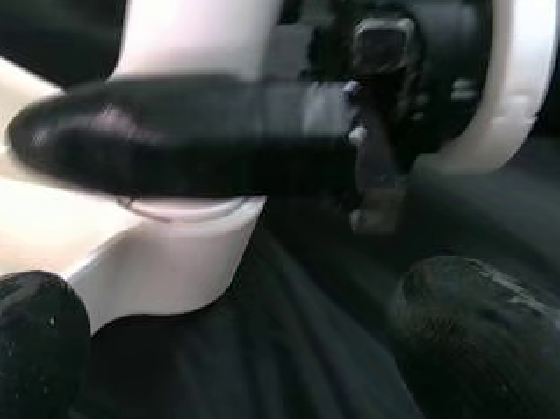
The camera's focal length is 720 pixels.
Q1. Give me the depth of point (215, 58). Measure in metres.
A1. Approx. 0.137 m

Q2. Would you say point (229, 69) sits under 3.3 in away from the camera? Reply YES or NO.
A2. NO

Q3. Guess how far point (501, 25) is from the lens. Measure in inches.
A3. Approx. 5.8 in

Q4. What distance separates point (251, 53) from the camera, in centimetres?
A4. Approx. 14.1 cm

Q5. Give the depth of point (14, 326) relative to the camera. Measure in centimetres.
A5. Approx. 7.5 cm

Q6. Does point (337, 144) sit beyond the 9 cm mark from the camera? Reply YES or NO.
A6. YES

